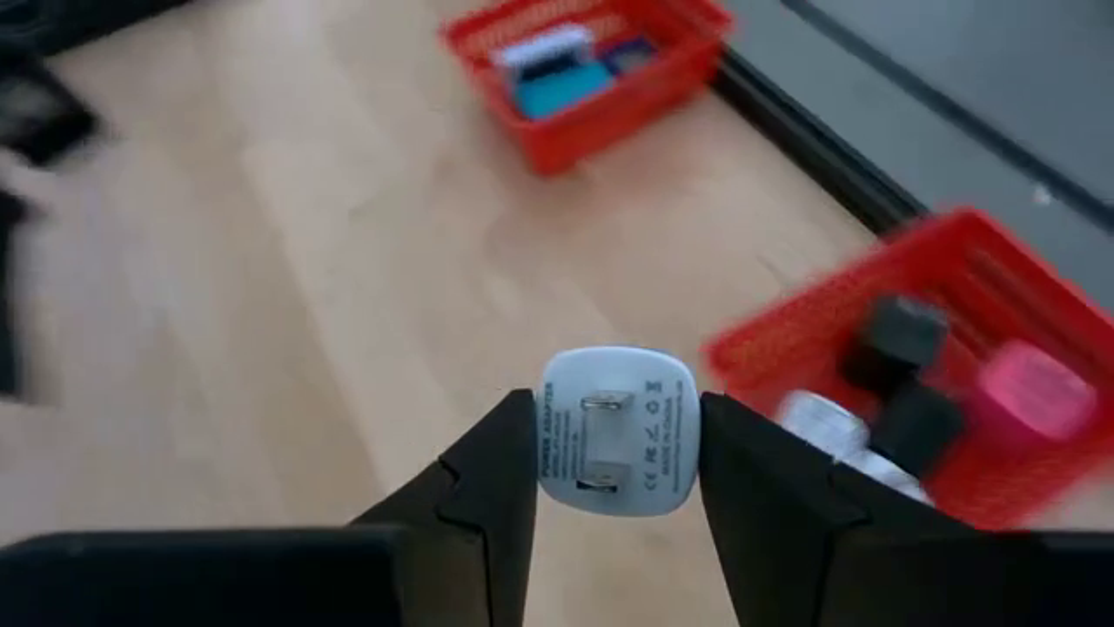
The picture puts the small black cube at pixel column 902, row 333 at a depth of 0.251 metres.
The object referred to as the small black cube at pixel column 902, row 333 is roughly 0.045 metres long.
